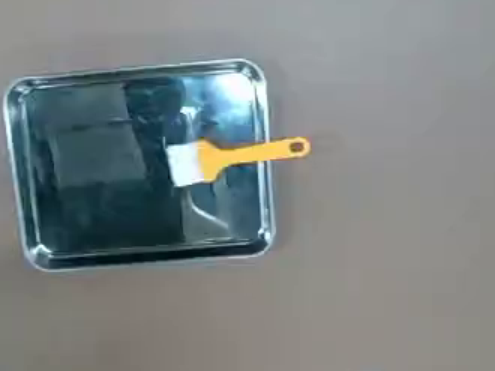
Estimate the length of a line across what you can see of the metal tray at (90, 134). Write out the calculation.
Real size ≈ 20.3 cm
Opposite edges: (133, 68), (147, 260)
Size in pixels = sqrt((147 - 133)^2 + (260 - 68)^2) = 193 px
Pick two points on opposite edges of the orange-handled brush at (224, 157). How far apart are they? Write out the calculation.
Real size ≈ 14.6 cm
Opposite edges: (170, 166), (309, 145)
Size in pixels = sqrt((309 - 170)^2 + (166 - 145)^2) = 141 px
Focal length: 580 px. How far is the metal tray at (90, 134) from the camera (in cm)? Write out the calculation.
Distance from the camera = focal length * real size / size in pixels = 580 * 20.3 / 193 = 61.0 cm
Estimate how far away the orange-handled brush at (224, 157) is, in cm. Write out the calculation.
Distance from the camera = focal length * real size / size in pixels = 580 * 14.6 / 141 = 60.1 cm
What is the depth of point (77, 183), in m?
0.617
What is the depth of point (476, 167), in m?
0.611
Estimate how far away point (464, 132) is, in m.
0.605
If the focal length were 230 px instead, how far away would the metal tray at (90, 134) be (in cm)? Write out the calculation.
Distance from the camera = focal length * real size / size in pixels = 230 * 20.3 / 193 = 24.2 cm
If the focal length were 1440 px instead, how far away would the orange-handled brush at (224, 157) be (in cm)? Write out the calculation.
Distance from the camera = focal length * real size / size in pixels = 1440 * 14.6 / 141 = 149.1 cm
